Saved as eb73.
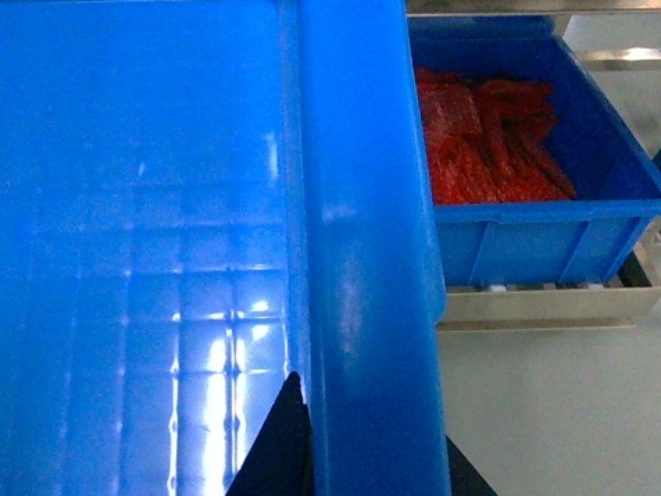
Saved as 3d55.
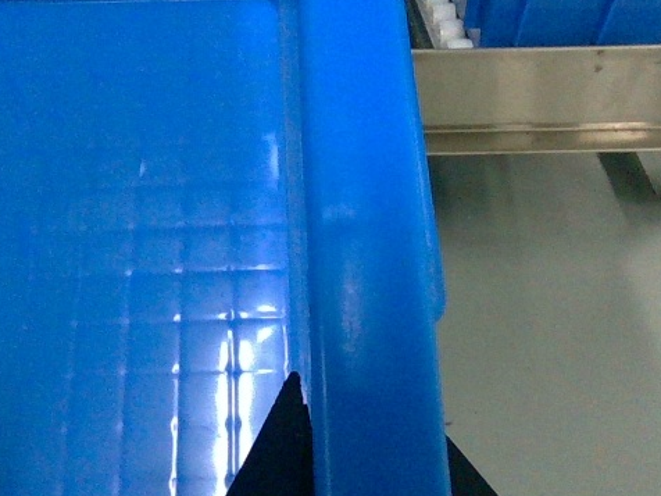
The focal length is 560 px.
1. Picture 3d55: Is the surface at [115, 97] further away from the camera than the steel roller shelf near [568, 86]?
no
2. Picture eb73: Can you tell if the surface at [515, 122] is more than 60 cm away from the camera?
yes
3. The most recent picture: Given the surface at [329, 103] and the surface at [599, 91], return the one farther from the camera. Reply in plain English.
The surface at [599, 91], I'd say.
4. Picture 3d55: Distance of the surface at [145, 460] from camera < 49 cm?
yes
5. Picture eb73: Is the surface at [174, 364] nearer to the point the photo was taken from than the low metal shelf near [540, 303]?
yes
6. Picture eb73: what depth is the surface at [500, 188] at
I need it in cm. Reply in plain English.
Depth: 90.0 cm.
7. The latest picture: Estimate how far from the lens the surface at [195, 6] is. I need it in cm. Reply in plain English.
Roughly 27.5 cm from the viewpoint.
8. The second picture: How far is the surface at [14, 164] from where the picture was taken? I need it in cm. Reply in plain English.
Somewhere near 24.3 cm.
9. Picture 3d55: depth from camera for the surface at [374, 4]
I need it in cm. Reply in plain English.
Maybe 8.6 cm.
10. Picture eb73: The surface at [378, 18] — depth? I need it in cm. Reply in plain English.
Somewhere near 8.5 cm.
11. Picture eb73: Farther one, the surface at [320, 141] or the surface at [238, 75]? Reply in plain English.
the surface at [238, 75]
